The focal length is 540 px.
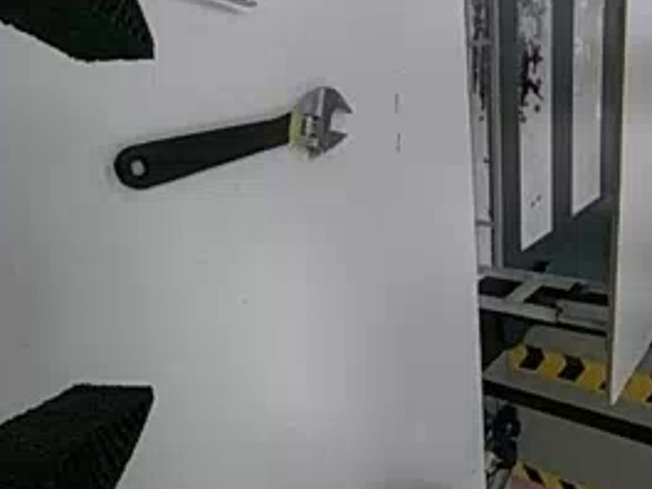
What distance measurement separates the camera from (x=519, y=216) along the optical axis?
2.499 meters

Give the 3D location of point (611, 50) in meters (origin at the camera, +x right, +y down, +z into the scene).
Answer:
(1.829, -1.244, 3.269)

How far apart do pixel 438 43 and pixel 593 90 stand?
3.084m

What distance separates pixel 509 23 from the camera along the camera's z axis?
86.61 inches

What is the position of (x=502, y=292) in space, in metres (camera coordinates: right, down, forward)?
(0.820, 0.223, 2.452)

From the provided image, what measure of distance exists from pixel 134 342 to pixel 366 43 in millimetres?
296

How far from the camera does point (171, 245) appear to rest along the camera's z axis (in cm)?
33.7

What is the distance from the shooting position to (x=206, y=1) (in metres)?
0.332

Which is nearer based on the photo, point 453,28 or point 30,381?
point 30,381

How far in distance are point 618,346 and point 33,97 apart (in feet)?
4.326

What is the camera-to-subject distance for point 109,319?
31.4cm

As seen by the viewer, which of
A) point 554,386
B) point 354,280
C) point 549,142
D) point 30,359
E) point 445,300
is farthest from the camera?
point 549,142

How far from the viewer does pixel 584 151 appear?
10.076 ft

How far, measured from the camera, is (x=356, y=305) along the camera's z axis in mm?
479

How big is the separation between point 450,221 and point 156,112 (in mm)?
359

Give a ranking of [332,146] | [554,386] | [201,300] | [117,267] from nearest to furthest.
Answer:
[117,267] < [201,300] < [332,146] < [554,386]

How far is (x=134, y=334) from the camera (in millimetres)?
326

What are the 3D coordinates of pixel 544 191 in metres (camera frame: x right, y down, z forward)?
(1.126, -0.274, 2.686)

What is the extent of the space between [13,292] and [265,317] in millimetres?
171

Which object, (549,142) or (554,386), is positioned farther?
(549,142)

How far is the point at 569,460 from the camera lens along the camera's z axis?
252.0cm

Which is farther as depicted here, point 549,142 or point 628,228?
point 549,142

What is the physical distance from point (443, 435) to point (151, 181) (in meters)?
0.470
